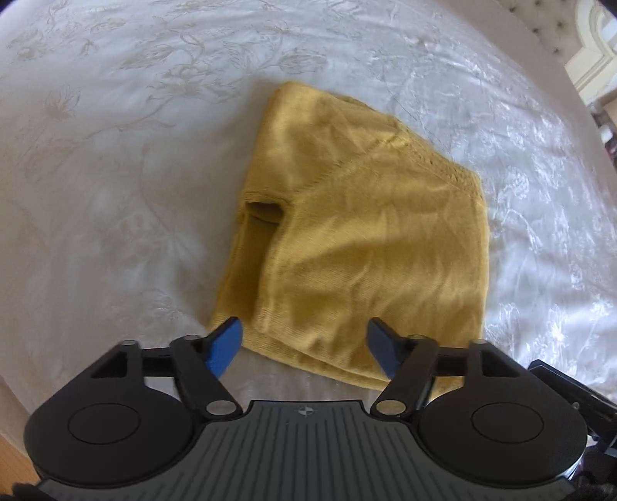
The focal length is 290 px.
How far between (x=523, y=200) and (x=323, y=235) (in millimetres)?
321

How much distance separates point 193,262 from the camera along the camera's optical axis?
190mm

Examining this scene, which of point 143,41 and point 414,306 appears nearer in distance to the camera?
point 414,306

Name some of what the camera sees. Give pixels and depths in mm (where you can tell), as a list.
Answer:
- small mustard-yellow knit garment [359, 247]: 200 mm
- white bedspread [116, 192]: 188 mm
- tufted headboard [547, 35]

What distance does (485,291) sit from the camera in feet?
0.70

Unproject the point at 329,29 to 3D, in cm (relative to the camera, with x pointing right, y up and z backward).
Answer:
(3.6, 33.9, -32.5)

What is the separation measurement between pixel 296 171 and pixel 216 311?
0.11 meters

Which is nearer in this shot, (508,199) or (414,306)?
(414,306)

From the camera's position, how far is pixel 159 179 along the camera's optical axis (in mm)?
201

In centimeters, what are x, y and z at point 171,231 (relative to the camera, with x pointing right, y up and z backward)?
(-9.7, 1.9, -19.2)

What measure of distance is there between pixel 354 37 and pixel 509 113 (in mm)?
331

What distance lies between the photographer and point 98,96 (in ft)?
0.67

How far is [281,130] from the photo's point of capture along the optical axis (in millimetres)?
219

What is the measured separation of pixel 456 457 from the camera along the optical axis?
4.1 centimetres

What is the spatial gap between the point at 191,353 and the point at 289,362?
0.10m

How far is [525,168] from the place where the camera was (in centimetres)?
33.7

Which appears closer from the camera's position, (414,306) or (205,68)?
(414,306)

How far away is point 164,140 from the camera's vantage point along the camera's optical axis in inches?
8.32
